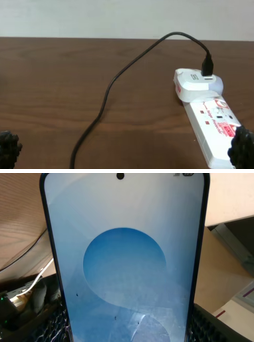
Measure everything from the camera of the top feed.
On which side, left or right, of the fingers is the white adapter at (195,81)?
right

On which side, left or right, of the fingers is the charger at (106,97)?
left

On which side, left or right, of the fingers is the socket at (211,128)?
right

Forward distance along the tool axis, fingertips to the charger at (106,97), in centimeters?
23.5 cm

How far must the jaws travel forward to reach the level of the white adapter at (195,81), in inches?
8.8 in

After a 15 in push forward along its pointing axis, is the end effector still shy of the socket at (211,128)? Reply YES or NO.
NO

